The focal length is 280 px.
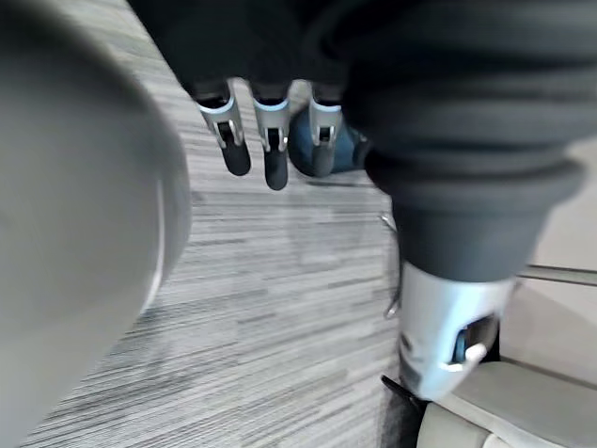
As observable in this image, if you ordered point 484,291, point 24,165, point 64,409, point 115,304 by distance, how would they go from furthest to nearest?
point 64,409 → point 115,304 → point 24,165 → point 484,291

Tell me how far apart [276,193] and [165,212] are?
510 mm

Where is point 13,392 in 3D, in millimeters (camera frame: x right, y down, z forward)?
(-117, 69, 115)

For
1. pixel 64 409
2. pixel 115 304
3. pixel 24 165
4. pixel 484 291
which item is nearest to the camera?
pixel 484 291

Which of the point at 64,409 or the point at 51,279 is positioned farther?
the point at 64,409

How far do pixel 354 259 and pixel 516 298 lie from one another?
0.726m

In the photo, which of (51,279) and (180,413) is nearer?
(51,279)

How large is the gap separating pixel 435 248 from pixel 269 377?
28.04 inches

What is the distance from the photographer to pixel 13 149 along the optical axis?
3.89 inches

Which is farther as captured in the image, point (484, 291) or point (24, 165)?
point (24, 165)

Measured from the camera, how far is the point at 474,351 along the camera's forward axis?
68 mm

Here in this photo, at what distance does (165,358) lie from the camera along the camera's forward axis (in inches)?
21.49

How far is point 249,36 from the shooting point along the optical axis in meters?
0.063

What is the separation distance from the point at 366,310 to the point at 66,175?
81.8 cm

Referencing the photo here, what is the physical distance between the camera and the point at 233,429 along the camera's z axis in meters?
0.618

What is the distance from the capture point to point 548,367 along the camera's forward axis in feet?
3.126

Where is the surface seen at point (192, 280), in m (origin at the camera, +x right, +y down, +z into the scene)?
(-0.212, 0.112, 0.573)

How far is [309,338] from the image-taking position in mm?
728

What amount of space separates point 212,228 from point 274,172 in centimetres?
45.9

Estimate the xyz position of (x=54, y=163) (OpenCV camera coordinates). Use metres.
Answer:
(-0.092, -0.023, 0.111)

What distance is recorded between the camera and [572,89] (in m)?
0.041

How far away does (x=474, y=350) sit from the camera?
0.067 meters

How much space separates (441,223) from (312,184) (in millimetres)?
684
